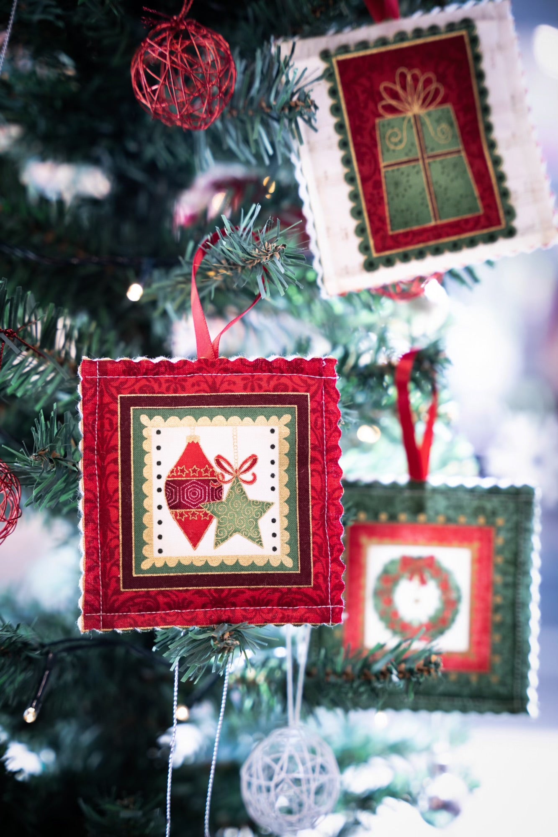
[request] Give the 3D distance separating the green square fabric ornament near (447, 576) and the quilted fabric ornament near (211, 489). In centimetres, please.
[reply] 13.7 cm
[request] Find the distance between the white string near (289, 674) and the camera. In centimetres, please.
[reply] 34.8 cm
[request] What distance is the quilted fabric ornament near (211, 489) from the camera at? In centimetres, please.
[reply] 29.8 cm
[request] Checking: how far is the green square fabric ornament near (447, 576) from my camera right now? In centimetres, please.
[reply] 38.1 cm
[request] Less than 20 cm between the lens and the red ribbon loop near (409, 424)?
[reply] No
[request] From this vantage point, how far off is the point at (519, 598)? In centimetres, please.
[reply] 37.8 cm
[request] The point at (235, 8) — depth? In centimetres, please.
[reply] 36.1 cm
